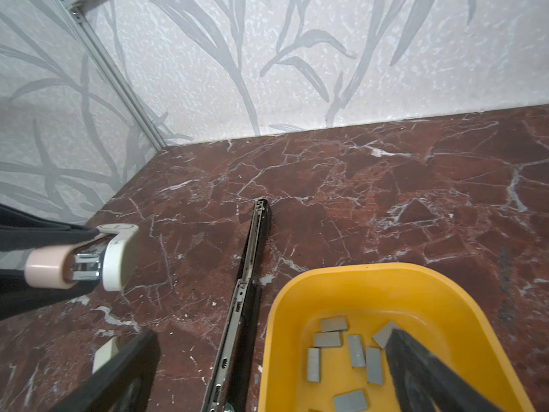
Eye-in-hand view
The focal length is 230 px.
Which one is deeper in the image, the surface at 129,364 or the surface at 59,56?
the surface at 59,56
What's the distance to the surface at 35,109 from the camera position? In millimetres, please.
roughly 544 millimetres
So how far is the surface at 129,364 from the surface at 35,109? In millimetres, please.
roughly 751 millimetres
